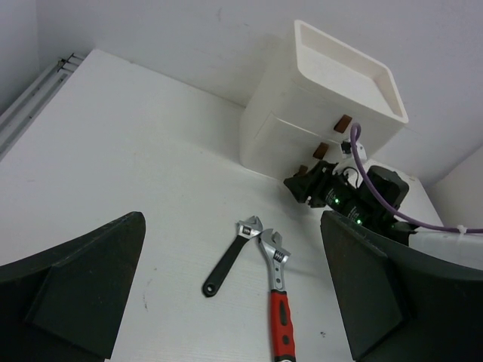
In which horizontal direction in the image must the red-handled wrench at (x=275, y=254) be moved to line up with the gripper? left
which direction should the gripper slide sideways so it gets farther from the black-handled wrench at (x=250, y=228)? left
